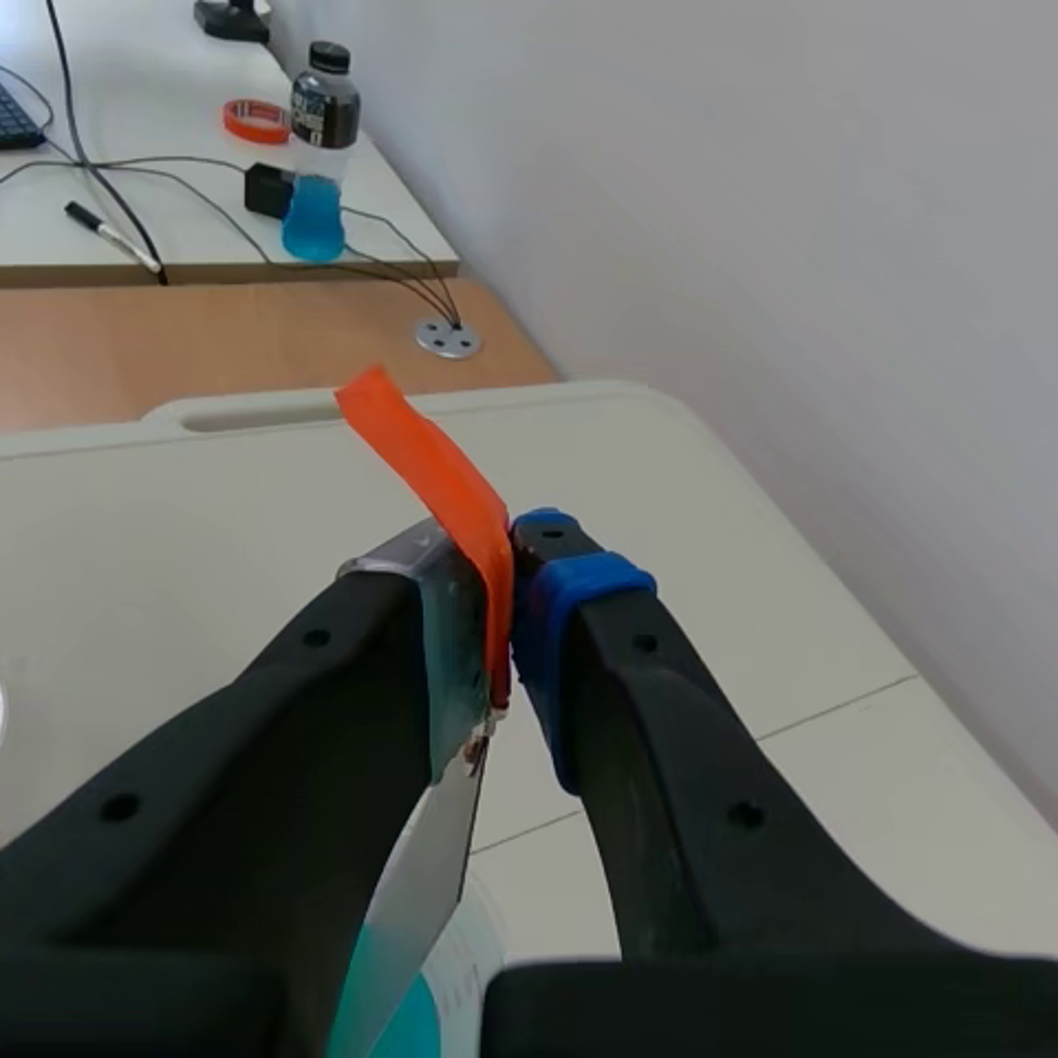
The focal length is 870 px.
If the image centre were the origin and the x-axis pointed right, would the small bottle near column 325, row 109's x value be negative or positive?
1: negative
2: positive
1

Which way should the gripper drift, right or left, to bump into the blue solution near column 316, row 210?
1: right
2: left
2

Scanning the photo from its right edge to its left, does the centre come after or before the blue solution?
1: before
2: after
1

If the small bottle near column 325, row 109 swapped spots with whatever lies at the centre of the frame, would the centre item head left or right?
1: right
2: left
2

